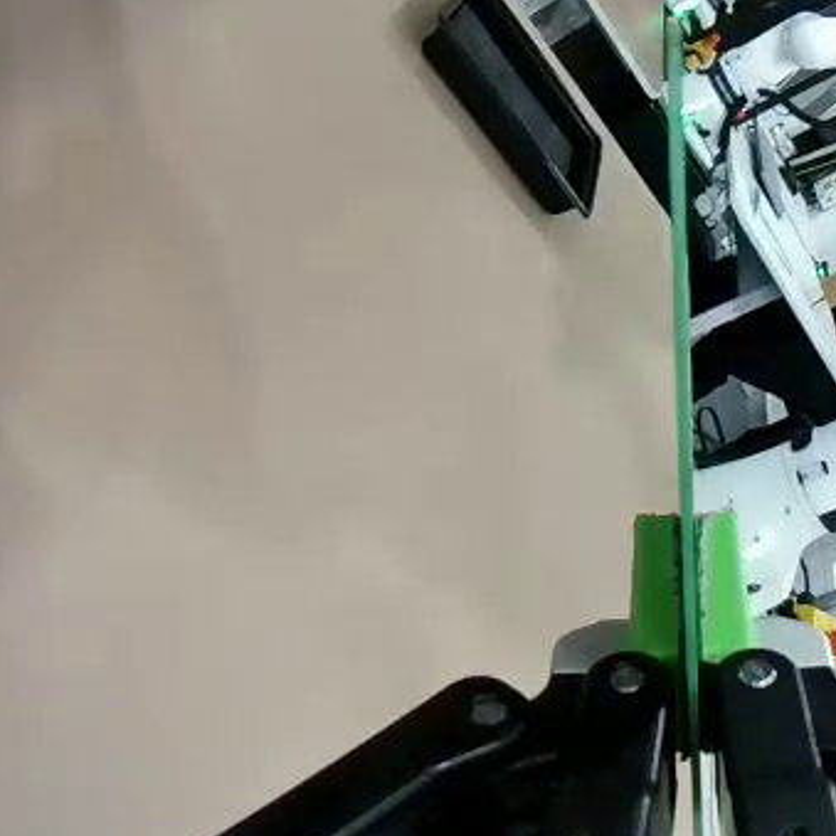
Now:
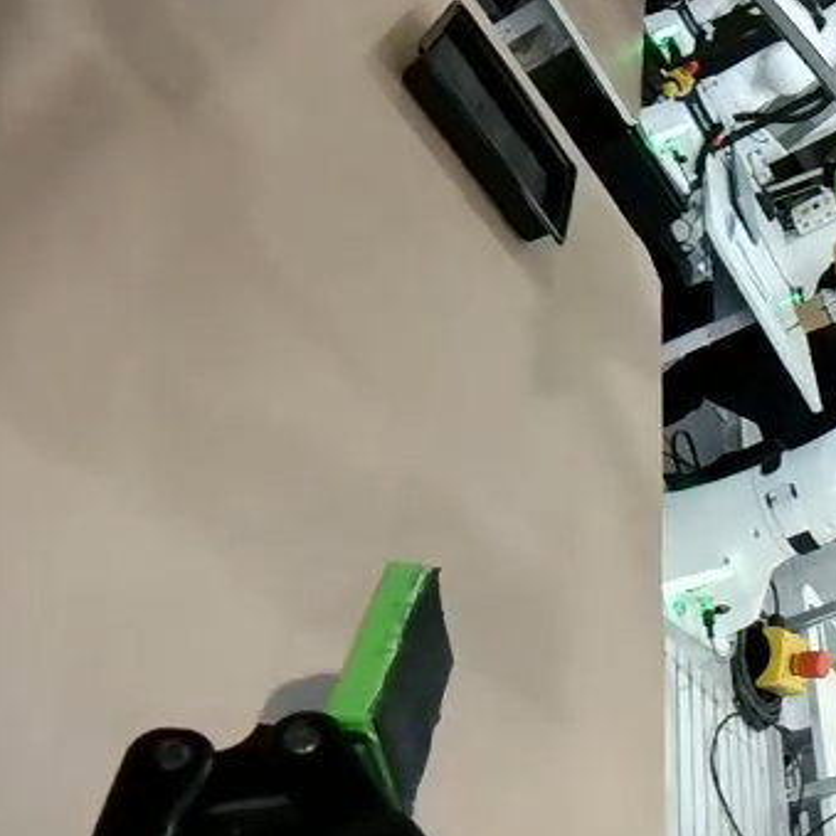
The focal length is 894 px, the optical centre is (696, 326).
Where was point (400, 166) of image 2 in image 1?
[419, 138]
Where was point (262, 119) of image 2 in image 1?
[274, 90]
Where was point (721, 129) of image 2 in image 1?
[744, 102]
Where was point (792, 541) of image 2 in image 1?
[824, 518]
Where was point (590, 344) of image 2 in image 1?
[617, 319]
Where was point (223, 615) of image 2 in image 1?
[235, 611]
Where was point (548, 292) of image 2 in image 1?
[574, 266]
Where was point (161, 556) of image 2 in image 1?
[169, 549]
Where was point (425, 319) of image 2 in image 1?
[447, 295]
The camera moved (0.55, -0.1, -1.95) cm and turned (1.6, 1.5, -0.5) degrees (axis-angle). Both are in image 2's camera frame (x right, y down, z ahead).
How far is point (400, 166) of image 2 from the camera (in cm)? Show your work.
Match in image 1: (419, 138)
Lens distortion: too large to triangulate
Estimated depth ~ 54.9 cm
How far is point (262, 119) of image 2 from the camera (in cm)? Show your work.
Match in image 1: (274, 90)
Lens distortion: too large to triangulate
Estimated depth ~ 42.5 cm
